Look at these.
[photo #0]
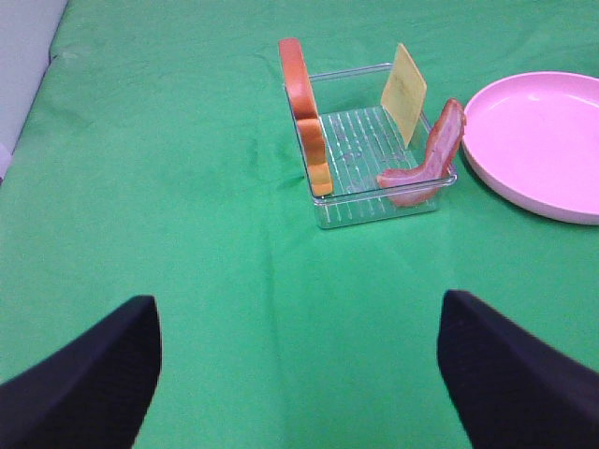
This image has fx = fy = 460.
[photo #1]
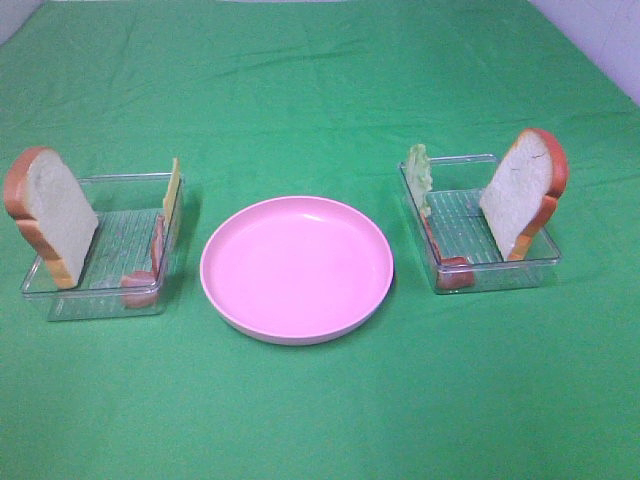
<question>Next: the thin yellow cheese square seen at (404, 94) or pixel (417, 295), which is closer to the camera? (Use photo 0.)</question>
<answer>pixel (417, 295)</answer>
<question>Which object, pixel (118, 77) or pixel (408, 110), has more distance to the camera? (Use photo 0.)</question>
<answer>pixel (118, 77)</answer>
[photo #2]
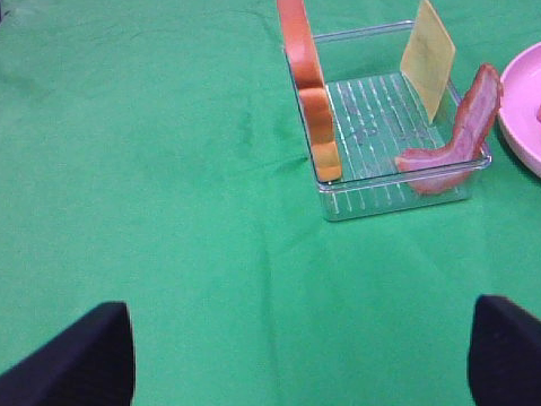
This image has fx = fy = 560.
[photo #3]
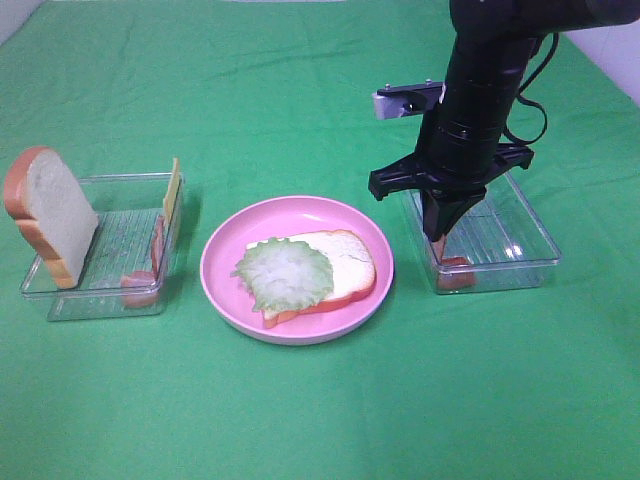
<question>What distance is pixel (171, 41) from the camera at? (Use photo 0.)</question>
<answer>69.4 cm</answer>
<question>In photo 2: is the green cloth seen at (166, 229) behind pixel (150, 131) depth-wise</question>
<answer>nope</answer>
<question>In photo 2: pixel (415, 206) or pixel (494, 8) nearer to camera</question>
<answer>pixel (415, 206)</answer>
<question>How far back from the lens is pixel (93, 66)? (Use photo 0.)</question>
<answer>66.3 cm</answer>
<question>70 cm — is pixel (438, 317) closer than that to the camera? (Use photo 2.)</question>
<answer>yep</answer>
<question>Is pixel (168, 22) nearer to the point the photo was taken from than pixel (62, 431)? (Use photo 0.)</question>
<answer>nope</answer>
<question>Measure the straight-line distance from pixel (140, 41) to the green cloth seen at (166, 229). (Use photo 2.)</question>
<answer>27.5 cm</answer>
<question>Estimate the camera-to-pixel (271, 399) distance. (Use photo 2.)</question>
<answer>36.3 cm</answer>
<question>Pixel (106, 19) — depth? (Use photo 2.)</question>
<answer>67.0 cm</answer>
